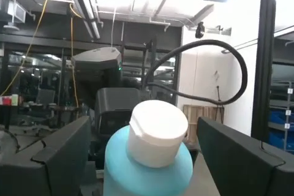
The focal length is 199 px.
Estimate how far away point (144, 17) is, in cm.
458.9
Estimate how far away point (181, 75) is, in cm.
487.3
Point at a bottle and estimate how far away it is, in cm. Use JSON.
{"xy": [148, 144], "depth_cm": 8.9}
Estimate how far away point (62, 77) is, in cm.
468.3
